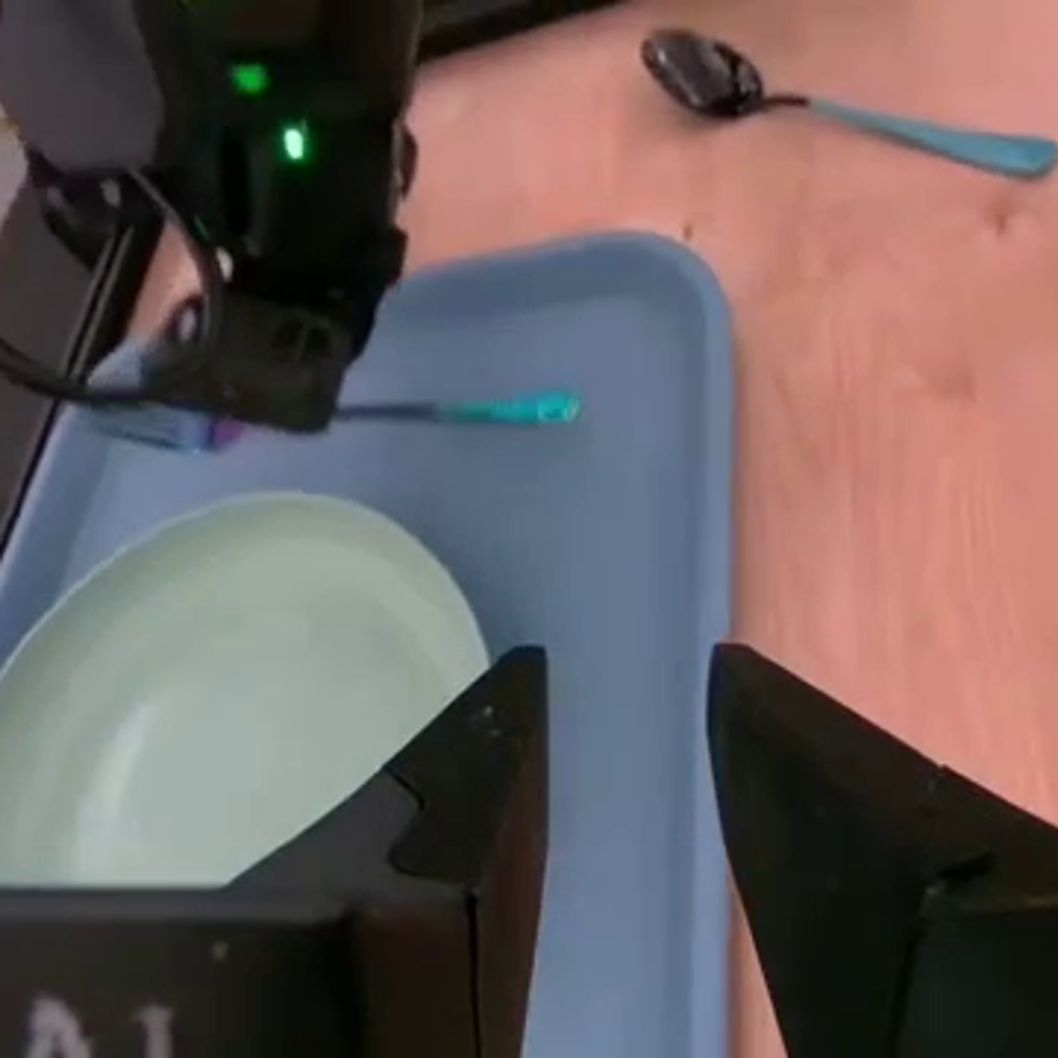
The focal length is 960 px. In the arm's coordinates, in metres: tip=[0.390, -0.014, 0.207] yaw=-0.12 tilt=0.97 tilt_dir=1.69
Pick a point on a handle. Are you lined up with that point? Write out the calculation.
Handle: at (1018, 157)
Spot straight below the gripper: (825, 980)
Error right in the image ≈ 0.127 m
Error up in the image ≈ 0.295 m
Image right, in the arm's axes = (cos(yaw), sin(yaw)) = (cos(-0.12), sin(-0.12)) = (0.993, -0.120)
Image up, in the arm's axes = (-sin(yaw), cos(yaw)) = (0.120, 0.993)
Move = error right × image right + error up × image up = 0.127 × (0.993, -0.120) + 0.295 × (0.120, 0.993) = (0.162, 0.278) m
New position = tip + move = (0.390, -0.014) + (0.162, 0.278) = (0.552, 0.264) m
Distance to move = √(0.162² + 0.278²) = 0.322 m
Lined up (within 0.02 m)? 0.322 ≥ 0.02, so no
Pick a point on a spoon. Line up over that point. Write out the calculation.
Spoon: at (703, 72)
Spot straight below the gripper: (825, 980)
Error right in the image ≈ 0.010 m (measured in the arm's xy plane; from this camera angle, the point appears left of the landing spot)
Error up in the image ≈ 0.390 m
Image right, in the arm's axes = (cos(yaw), sin(yaw)) = (cos(-0.12), sin(-0.12)) = (0.993, -0.120)
Image up, in the arm's axes = (-sin(yaw), cos(yaw)) = (0.120, 0.993)
Move = error right × image right + error up × image up = 0.010 × (0.993, -0.120) + 0.390 × (0.120, 0.993) = (0.057, 0.386) m
New position = tip + move = (0.390, -0.014) + (0.057, 0.386) = (0.447, 0.372) m
Distance to move = √(0.057² + 0.386²) = 0.390 m
Lined up to begin with (within 0.02 m)? 0.390 ≥ 0.02, so no
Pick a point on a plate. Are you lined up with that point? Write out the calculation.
Plate: at (248, 659)
Spot straight below the gripper: (825, 980)
Error right in the image ≈ -0.219 m
Error up in the image ≈ 0.137 m
Image right, in the arm's axes = (cos(yaw), sin(yaw)) = (cos(-0.12), sin(-0.12)) = (0.993, -0.120)
Image up, in the arm's axes = (-sin(yaw), cos(yaw)) = (0.120, 0.993)
Move = error right × image right + error up × image up = -0.219 × (0.993, -0.120) + 0.137 × (0.120, 0.993) = (-0.201, 0.162) m
New position = tip + move = (0.390, -0.014) + (-0.201, 0.162) = (0.189, 0.148) m
Distance to move = √((-0.201)² + 0.162²) = 0.258 m
Lined up (within 0.02 m)? 0.258 ≥ 0.02, so no
